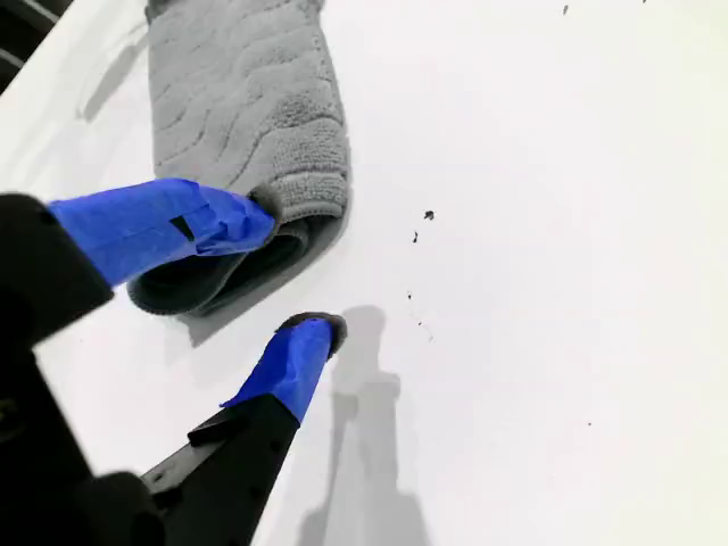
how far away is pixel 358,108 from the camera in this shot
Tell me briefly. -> Pixel 358,108 is at a depth of 21.1 centimeters.
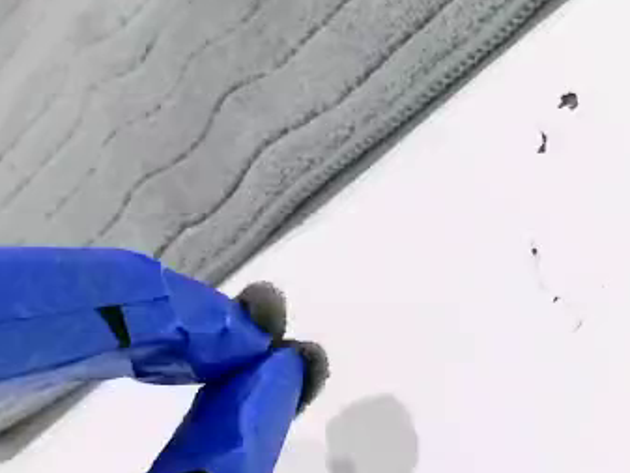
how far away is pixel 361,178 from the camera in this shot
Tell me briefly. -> Pixel 361,178 is at a depth of 18.3 centimeters.
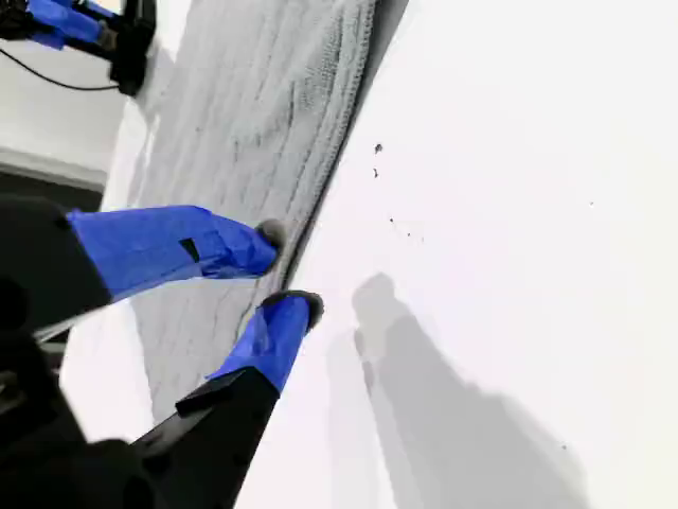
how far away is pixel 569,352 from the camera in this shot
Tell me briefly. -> Pixel 569,352 is at a depth of 10.2 centimeters.
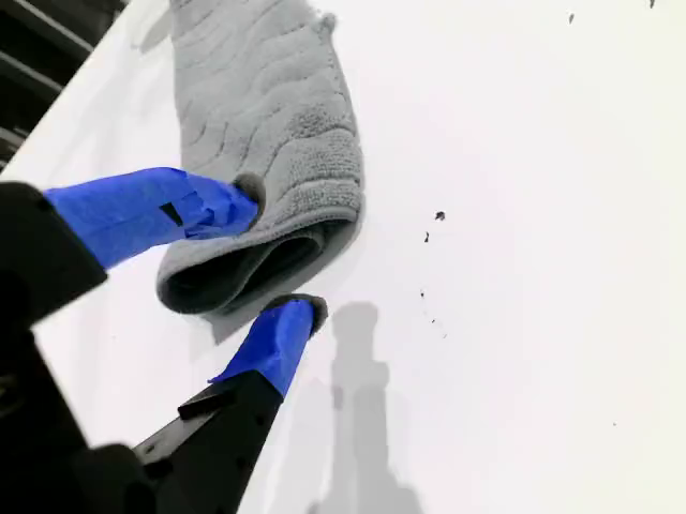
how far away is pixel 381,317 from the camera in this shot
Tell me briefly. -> Pixel 381,317 is at a depth of 16.9 centimeters.
